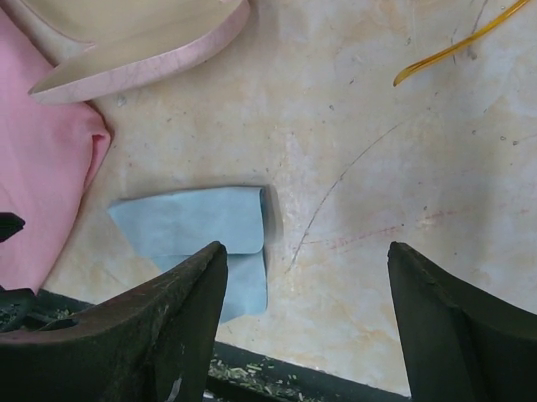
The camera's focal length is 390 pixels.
How far is the small light blue cloth seen at <167, 227> from my fingertips? Answer in a sentence. Answer: Measured at the fingertips, my distance to the small light blue cloth seen at <167, 227> is 142 mm.
